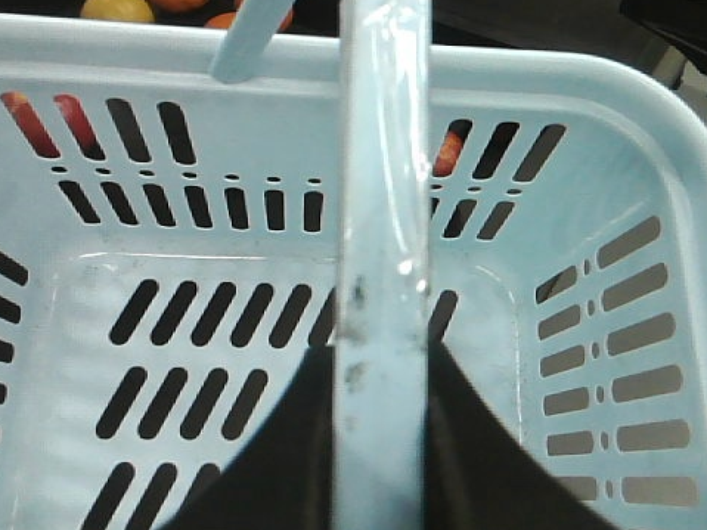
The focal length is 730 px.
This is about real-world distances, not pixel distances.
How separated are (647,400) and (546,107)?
4.06 inches

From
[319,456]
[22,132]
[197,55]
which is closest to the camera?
[319,456]

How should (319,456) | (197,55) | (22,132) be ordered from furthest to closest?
(22,132) → (197,55) → (319,456)

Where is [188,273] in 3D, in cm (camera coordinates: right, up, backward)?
(-7.8, -0.4, -34.9)

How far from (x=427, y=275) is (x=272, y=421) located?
0.03 metres

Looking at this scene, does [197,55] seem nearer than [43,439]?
Yes

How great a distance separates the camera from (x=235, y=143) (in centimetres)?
26.9

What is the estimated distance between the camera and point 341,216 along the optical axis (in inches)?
3.80

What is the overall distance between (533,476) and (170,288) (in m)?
0.29

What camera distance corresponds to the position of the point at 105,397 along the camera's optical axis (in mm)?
331

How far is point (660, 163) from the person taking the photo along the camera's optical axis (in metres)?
0.23

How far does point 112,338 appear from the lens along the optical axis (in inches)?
13.35

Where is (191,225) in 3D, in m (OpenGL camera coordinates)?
(-0.074, 0.018, -0.336)

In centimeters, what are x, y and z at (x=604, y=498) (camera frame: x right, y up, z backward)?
(8.9, -8.2, -26.6)

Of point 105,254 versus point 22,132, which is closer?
point 22,132

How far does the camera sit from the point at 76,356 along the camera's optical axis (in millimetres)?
333

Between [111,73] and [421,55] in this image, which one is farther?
[111,73]

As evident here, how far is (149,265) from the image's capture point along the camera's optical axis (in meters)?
0.35

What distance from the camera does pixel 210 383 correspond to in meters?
0.34

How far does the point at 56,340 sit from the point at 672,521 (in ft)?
0.84

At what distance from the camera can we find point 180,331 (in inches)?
13.46

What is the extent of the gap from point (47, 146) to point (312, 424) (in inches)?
9.12

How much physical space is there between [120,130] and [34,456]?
0.473 ft
